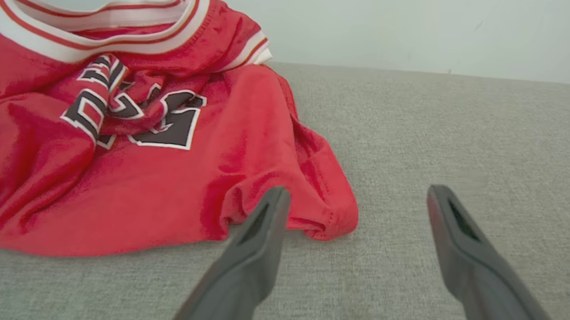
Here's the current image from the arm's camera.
**What's the distance to the spot at (438, 137) from the camera position?
(a) 25.3 cm
(b) 13.8 cm
(c) 46.3 cm
(d) 7.6 cm**
a

**I want to know how far the spot at (521, 111) is from the camera.
(a) 8.6 cm
(b) 12.9 cm
(c) 29.3 cm
(d) 19.5 cm**
c

**Estimate, in the real 3D scene, the distance from the spot at (142, 231) to the spot at (405, 96).
(a) 24.3 cm
(b) 40.2 cm
(c) 66.5 cm**
a

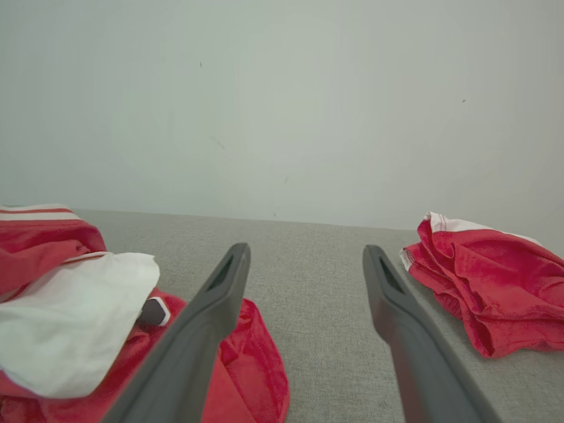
**What's the distance to the spot at (487, 35) from the camera position?
(a) 25.4 cm
(b) 50.9 cm
(c) 102.0 cm
(d) 12.7 cm**
b

**I want to know how far the spot at (202, 304) is from the camera.
(a) 8.0 cm
(b) 15.8 cm**
a

**Estimate, in the real 3D scene, the distance from the spot at (316, 217) to the spot at (202, 304).
(a) 65.2 cm
(b) 30.4 cm**
a

